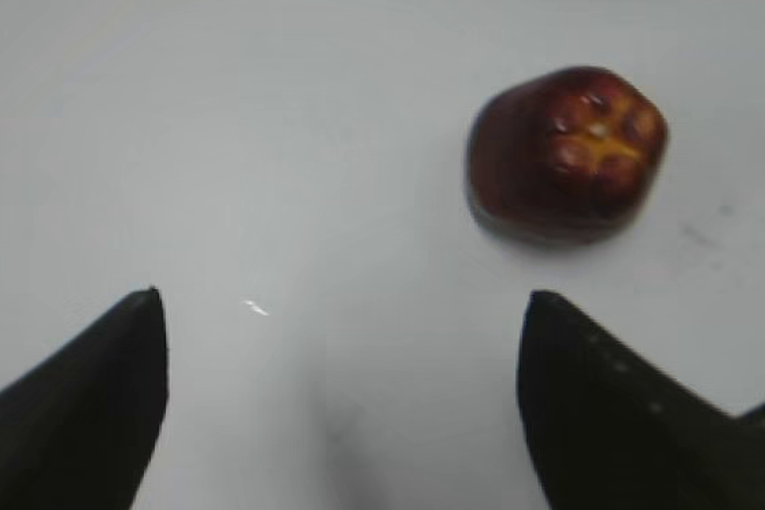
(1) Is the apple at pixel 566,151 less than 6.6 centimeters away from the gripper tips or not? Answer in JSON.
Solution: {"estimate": false}
